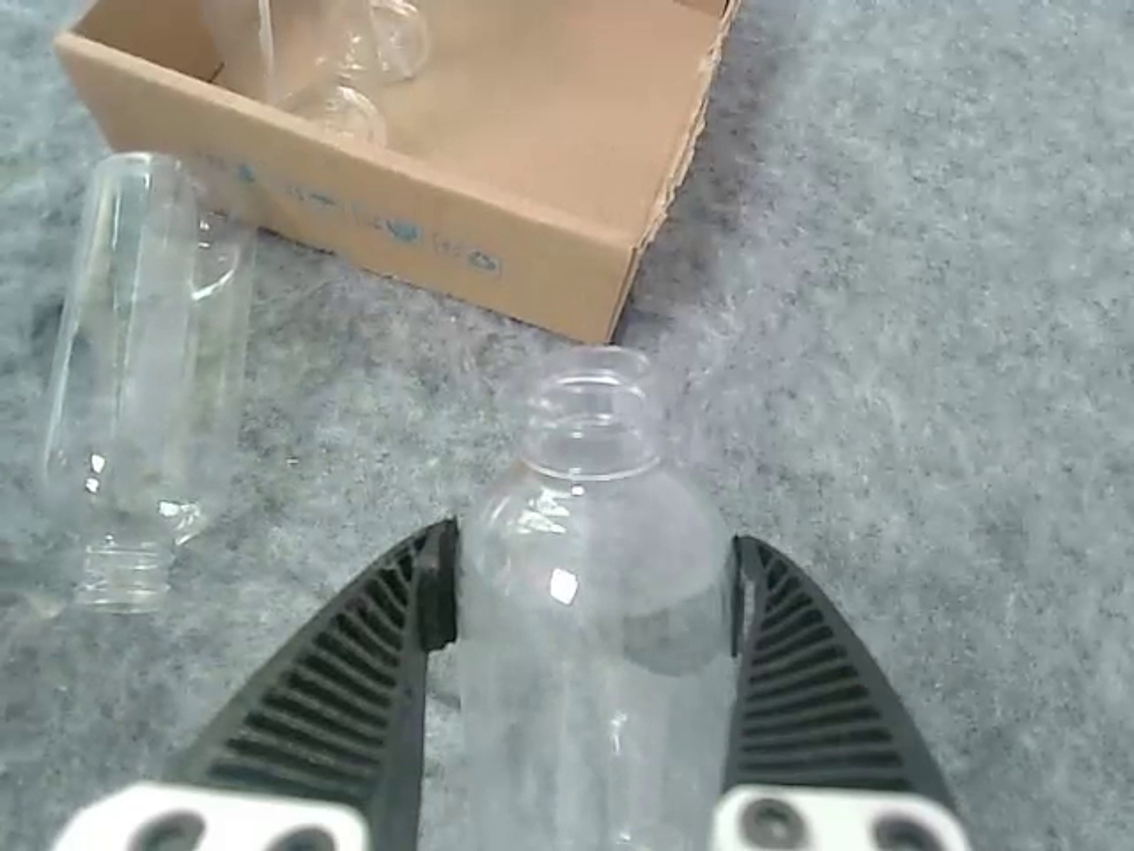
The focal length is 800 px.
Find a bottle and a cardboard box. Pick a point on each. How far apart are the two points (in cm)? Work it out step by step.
Bottle: at (596, 601), depth ≈ 13.0 cm
Cardboard box: at (560, 107), depth ≈ 28.3 cm
Offset across the image ≈ 14.2 cm
Depth offset = 28.3 − 13.0 = 15.3 cm
Total distance = √(offset across the image² + depth offset²) = √(14.2² + 15.3²) = 20.9 cm
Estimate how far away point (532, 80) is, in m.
0.29
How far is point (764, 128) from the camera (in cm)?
28.4
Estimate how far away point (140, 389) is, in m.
0.22
